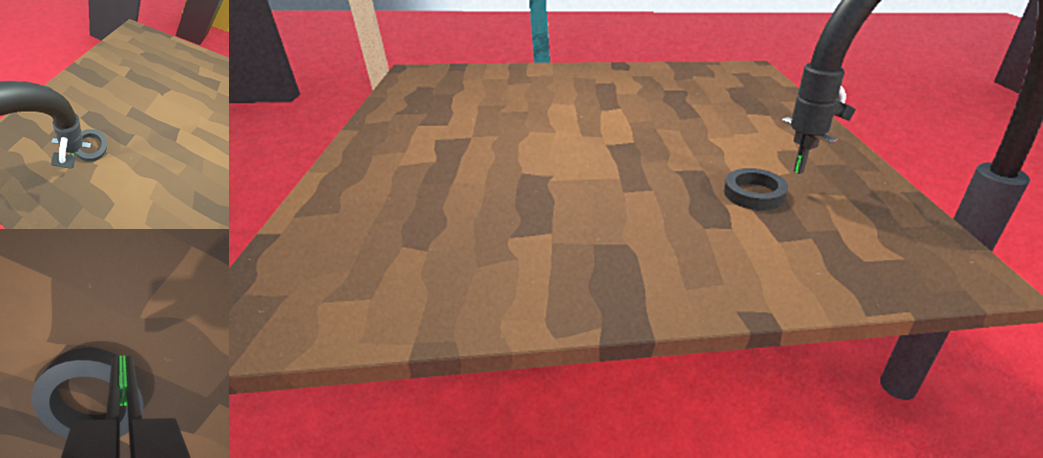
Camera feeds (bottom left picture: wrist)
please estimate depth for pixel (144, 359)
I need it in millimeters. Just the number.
156
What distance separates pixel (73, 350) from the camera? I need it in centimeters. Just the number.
15.1
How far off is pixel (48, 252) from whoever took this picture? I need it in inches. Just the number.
4.7
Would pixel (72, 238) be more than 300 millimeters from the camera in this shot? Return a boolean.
False
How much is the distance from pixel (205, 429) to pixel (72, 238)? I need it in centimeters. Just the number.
25.4
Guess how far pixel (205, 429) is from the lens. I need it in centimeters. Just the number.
19.6
